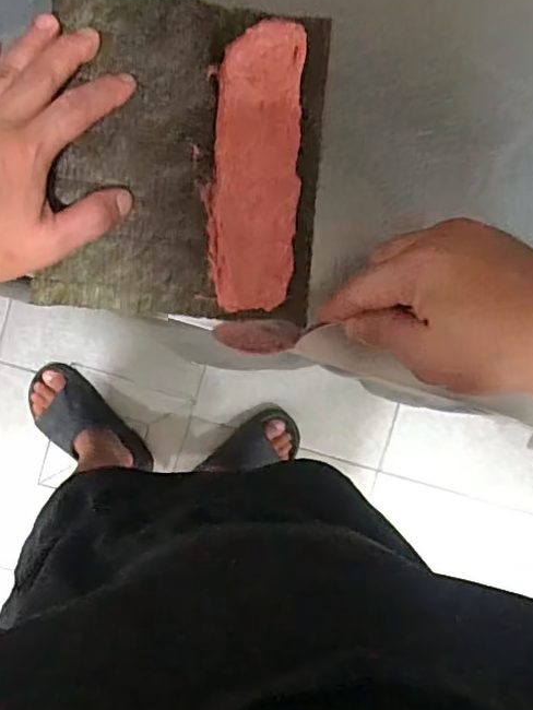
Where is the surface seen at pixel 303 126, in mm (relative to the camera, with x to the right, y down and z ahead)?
(24, -151, 423)

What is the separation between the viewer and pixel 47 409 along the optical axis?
3.807ft

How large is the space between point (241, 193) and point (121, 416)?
2.890 ft

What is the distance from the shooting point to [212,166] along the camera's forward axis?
421mm

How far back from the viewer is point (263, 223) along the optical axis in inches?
16.49

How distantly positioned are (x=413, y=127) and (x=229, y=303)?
177mm

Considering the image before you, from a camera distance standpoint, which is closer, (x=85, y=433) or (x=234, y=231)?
(x=234, y=231)

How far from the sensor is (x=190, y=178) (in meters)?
0.42

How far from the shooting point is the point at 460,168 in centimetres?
44.4

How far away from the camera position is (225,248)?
1.374ft

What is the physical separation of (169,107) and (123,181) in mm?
57

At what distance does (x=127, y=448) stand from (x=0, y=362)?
30.2 centimetres

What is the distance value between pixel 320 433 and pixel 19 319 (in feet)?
2.08

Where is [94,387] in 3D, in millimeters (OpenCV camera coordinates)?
(-333, 62, 1208)

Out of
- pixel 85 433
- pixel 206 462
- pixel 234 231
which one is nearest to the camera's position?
pixel 234 231

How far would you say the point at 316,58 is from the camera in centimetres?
42.3

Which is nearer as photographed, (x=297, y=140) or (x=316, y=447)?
(x=297, y=140)

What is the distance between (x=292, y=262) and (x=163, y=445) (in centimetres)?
88.5

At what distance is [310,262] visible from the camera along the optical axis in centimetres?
43.5

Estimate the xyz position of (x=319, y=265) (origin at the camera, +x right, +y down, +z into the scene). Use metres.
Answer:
(0.036, -0.061, 0.436)

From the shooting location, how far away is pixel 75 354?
120.9cm

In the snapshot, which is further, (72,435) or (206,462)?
(206,462)

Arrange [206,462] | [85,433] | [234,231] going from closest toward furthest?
[234,231] < [85,433] < [206,462]
